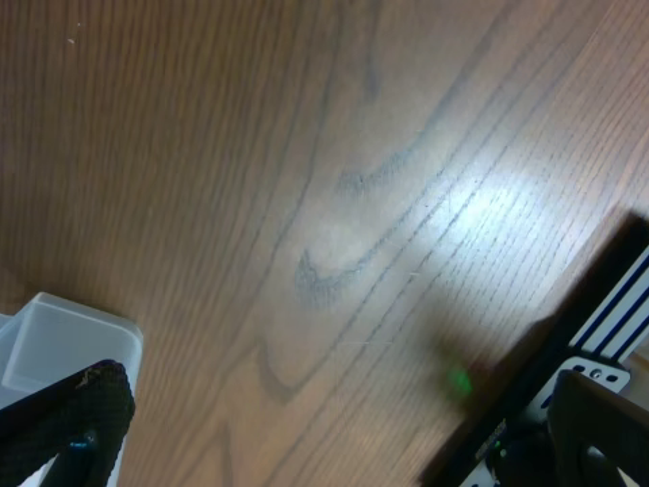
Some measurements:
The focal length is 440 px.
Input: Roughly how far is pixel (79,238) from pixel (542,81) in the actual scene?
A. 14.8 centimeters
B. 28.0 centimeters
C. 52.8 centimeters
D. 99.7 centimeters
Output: B.
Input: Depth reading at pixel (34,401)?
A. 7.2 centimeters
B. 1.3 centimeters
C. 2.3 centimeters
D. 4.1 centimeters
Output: A.
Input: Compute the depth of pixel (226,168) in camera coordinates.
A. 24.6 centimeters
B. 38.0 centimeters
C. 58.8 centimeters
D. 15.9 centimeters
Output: A.
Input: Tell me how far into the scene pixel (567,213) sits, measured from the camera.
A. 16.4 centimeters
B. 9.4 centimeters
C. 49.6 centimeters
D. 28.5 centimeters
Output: D.
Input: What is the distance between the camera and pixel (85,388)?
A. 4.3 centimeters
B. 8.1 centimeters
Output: B.
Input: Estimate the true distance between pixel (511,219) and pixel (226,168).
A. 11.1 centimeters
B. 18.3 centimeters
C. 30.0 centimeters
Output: B.
